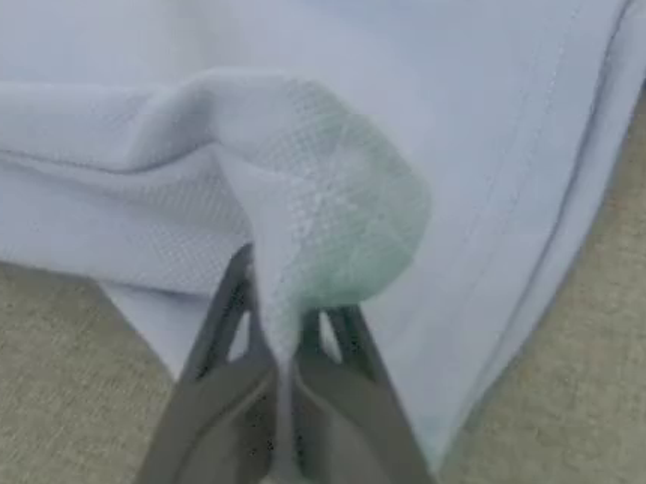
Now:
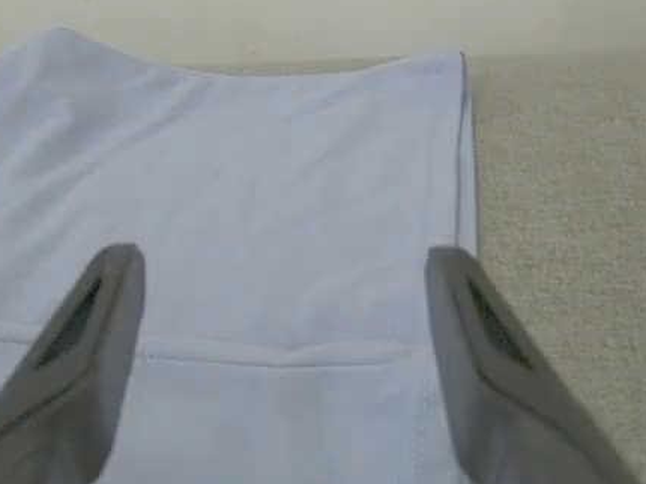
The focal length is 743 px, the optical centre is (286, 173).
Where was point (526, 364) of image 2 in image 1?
on the gripper
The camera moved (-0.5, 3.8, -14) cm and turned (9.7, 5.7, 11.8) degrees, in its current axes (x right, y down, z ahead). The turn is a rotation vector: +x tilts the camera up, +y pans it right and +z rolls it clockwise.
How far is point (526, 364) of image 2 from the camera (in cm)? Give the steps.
Match in image 1: it moves with the camera, so can't triangulate
Depth by eye ≈ 8.4 cm
